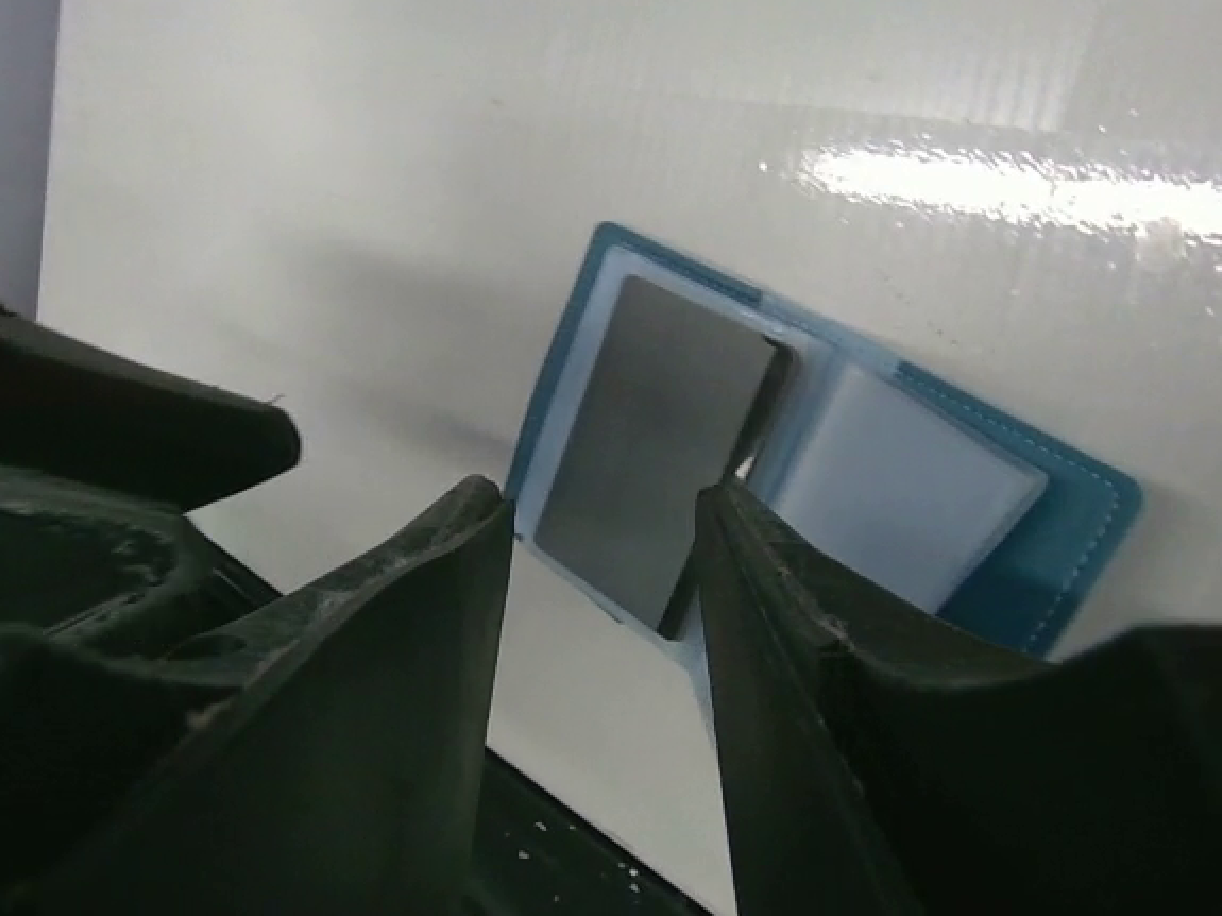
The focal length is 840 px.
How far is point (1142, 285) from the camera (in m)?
0.167
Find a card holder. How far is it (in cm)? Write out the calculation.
Position in the image: (685, 375)
Opposite edges: (537, 385), (1068, 622)
Size in pixels = sqrt((1068 - 537)^2 + (622 - 385)^2) = 581 px
Real size: about 15.7 cm
Depth = focal length * real size / size in pixels = 840 * 15.7 / 581 = 22.7 cm
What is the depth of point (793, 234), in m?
0.211
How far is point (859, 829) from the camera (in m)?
0.059
